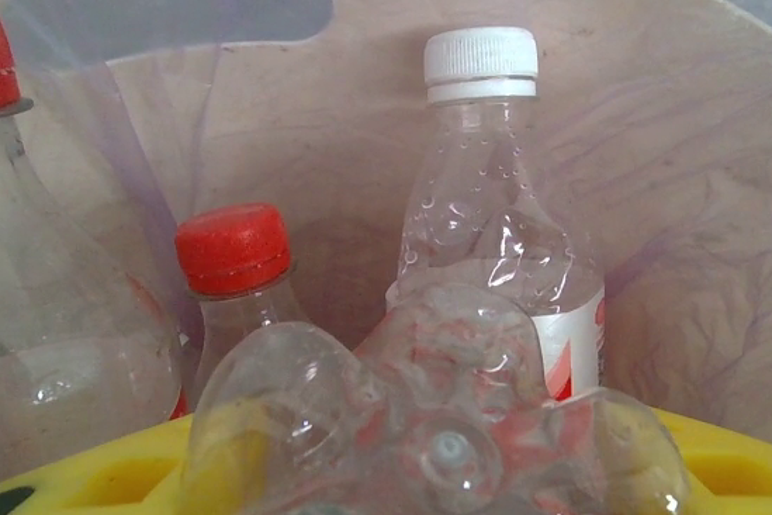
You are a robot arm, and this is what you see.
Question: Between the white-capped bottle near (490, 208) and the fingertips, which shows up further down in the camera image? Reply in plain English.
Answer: In the camera image, the fingertips appear further down.

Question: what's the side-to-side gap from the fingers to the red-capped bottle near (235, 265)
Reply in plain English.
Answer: About 0.053 m left, I think.

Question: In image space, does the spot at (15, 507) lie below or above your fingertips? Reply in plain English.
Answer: In the photo, the spot at (15, 507) is below the fingertips.

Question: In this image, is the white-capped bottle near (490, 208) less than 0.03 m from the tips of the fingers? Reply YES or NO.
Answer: NO.

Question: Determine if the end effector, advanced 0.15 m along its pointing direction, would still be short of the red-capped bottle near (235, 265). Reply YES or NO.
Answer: NO.

